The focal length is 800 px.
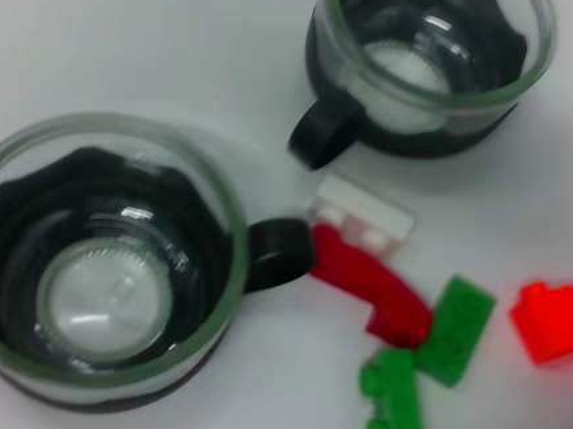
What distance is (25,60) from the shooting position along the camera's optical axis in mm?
281

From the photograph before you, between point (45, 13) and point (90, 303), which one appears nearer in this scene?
point (90, 303)

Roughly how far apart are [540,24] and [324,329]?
12.9 cm

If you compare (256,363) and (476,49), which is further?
(476,49)

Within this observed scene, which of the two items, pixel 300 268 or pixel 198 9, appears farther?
pixel 198 9

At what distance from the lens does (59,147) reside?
0.732ft

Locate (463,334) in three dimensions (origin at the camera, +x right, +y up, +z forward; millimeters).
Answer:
(55, -38, 255)

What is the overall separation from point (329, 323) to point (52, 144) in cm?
10.3

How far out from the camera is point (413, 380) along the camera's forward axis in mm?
244

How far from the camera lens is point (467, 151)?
11.63 inches

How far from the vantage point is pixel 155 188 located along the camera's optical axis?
0.786 ft

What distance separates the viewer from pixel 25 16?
0.289 meters

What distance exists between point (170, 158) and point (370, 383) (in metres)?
0.091

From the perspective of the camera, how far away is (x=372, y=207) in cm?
26.2

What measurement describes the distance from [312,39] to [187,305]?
10.4 centimetres

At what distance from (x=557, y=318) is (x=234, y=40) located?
0.492ft

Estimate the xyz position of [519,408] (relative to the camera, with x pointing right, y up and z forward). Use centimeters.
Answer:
(7.3, -6.1, 25.8)

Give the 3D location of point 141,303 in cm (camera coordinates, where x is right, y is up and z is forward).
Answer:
(-4.5, -2.8, 24.9)

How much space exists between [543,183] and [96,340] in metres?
0.167

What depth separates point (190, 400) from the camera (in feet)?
0.791

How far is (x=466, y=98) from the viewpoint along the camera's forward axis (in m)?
0.252
